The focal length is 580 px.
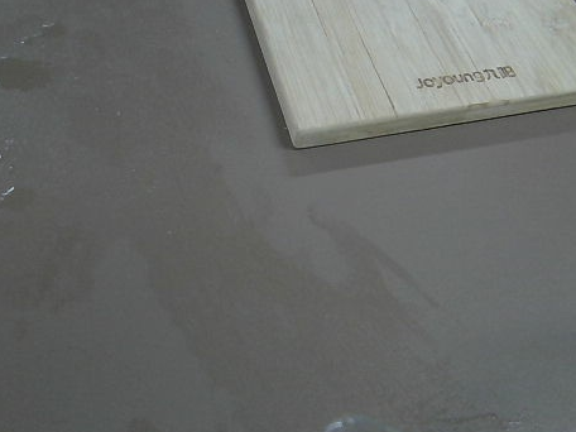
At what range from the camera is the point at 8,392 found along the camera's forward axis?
0.875 feet

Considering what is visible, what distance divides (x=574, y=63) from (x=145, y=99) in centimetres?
28.4

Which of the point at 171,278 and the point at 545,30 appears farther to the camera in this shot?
the point at 545,30

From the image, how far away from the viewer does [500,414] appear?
0.890 feet

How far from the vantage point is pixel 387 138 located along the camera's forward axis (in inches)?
14.27

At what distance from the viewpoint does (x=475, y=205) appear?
1.107 ft

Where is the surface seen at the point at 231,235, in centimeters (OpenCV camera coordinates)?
(-3.0, 1.1, 31.8)

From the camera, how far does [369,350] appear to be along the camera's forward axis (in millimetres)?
286

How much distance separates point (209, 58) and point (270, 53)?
0.145 feet

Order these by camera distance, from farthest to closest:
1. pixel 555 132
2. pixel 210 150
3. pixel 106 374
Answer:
pixel 555 132 > pixel 210 150 > pixel 106 374

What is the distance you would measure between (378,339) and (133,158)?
0.568 feet

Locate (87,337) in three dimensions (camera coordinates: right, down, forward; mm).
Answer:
(-95, 58, 283)

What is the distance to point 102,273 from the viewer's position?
30.1 centimetres

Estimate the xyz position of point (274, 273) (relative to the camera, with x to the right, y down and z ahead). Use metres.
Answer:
(-0.007, 0.030, 0.306)

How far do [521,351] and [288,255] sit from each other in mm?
129

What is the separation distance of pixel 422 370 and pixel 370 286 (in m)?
0.050

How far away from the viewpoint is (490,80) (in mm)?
373

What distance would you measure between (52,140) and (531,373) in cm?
29.1

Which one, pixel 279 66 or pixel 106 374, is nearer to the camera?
pixel 106 374

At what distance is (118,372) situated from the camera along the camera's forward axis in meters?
0.274

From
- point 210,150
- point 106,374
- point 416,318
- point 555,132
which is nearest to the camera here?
point 106,374

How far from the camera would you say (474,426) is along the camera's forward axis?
0.879ft
